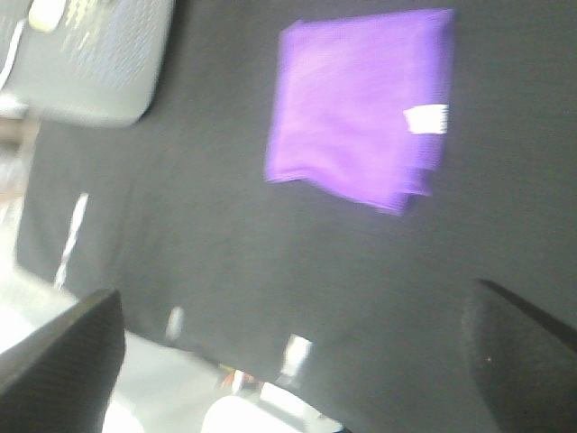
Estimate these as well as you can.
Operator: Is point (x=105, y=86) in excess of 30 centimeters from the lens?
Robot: yes
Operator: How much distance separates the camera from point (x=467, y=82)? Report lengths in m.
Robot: The camera is 0.386 meters from point (x=467, y=82).
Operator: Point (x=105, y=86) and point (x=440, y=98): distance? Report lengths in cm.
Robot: Approximately 41.6 centimeters.
